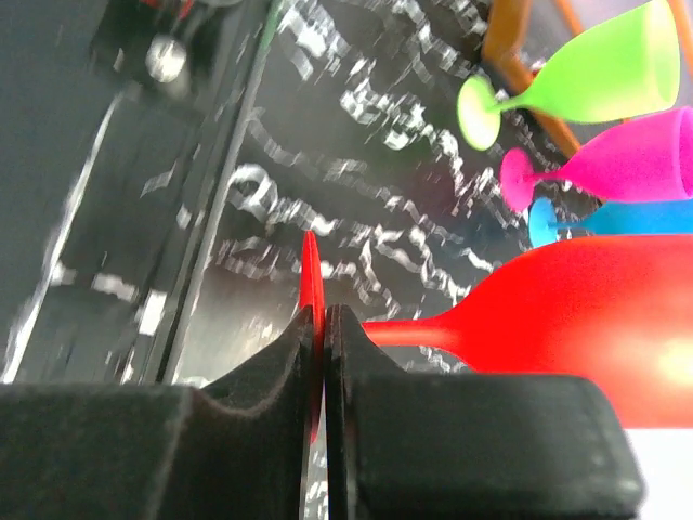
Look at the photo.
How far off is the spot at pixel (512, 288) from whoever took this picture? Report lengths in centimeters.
I'd estimate 16.5 centimeters.
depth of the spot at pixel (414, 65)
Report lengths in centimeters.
Roughly 39.3 centimeters from the viewpoint.
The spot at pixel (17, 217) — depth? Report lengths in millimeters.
Its depth is about 209 millimeters.
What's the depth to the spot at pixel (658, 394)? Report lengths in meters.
The camera is 0.141 meters from the spot at pixel (658, 394).
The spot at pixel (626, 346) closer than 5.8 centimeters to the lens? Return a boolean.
False
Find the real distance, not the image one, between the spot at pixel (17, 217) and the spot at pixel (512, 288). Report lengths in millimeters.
About 234 millimeters.
